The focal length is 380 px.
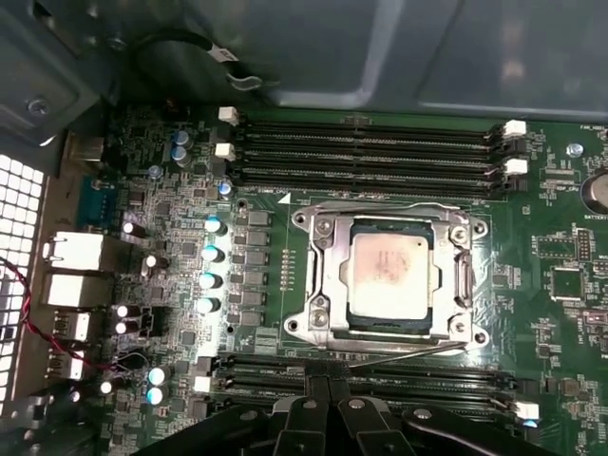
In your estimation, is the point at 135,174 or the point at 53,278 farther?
the point at 135,174

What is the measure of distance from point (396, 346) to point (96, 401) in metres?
0.155

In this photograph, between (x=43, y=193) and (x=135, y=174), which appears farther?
(x=135, y=174)

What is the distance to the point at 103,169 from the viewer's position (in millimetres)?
199

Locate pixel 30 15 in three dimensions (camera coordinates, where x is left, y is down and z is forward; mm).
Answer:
(90, -72, 123)

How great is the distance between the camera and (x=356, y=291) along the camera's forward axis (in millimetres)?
187

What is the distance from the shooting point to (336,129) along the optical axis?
20.4 centimetres

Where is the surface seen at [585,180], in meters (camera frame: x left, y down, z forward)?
(-0.151, -0.028, 0.199)

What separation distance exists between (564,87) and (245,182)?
0.164 meters

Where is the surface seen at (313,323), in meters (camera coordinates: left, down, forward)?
(-0.004, 0.045, 0.187)

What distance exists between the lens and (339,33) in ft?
0.513

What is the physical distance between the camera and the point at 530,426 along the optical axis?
16.7cm

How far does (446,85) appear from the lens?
0.183 metres

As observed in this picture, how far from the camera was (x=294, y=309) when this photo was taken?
0.634ft

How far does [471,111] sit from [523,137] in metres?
0.030

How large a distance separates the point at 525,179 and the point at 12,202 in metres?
0.231

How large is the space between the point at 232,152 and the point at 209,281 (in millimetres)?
67

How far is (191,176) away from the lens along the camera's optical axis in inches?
8.13

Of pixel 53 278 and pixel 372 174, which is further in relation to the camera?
pixel 372 174

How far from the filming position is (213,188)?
0.665 feet

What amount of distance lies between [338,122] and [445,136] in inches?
2.27
